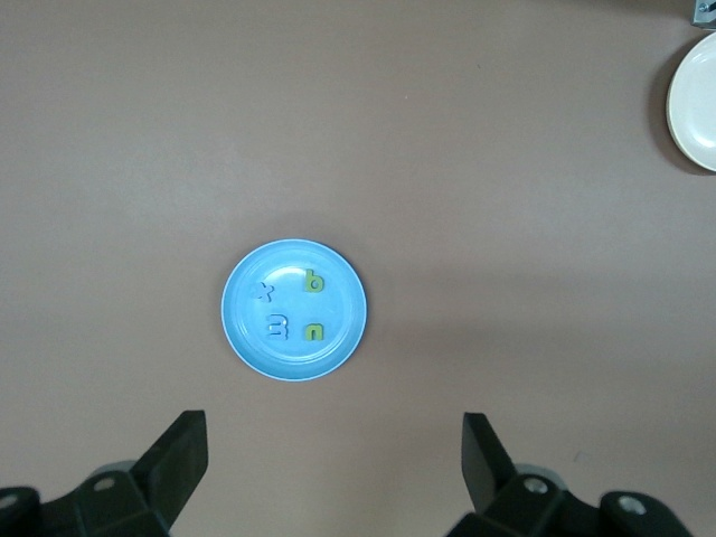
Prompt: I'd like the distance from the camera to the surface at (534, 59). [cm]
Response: About 60.6 centimetres

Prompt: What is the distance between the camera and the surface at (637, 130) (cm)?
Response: About 62.4 centimetres

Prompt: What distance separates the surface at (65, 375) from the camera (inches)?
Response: About 24.2 inches

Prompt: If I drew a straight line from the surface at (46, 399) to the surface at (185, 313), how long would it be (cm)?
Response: About 23.7 centimetres

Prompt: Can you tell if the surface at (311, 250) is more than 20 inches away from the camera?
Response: Yep

